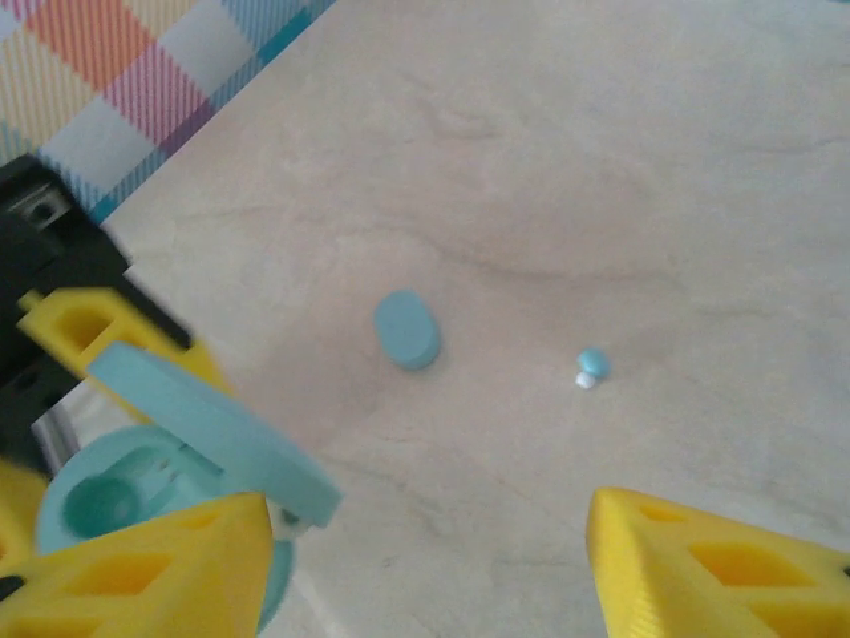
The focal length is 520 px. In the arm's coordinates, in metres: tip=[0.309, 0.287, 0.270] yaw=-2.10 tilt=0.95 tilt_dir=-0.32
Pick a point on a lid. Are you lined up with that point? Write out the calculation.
Lid: pixel (258, 459)
Spot straight below the gripper: (547, 562)
Error right in the picture ≈ -0.035 m
Error up in the picture ≈ 0.012 m
Picture right, in the arm's axes = (cos(yaw), sin(yaw)) = (cos(-2.10), sin(-2.10)) = (-0.505, -0.863)
Picture up, in the arm's axes = (-sin(yaw), cos(yaw)) = (0.863, -0.505)
Move = error right × picture right + error up × picture up = -0.035 × (-0.505, -0.863) + 0.012 × (0.863, -0.505) = (0.028, 0.024) m
Target = tip + move = (0.309, 0.287) + (0.028, 0.024) = (0.337, 0.311) m
Length of the move = √(0.028² + 0.024²) = 0.037 m
Lined up (within 0.02 m)? 0.037 ≥ 0.02, so no
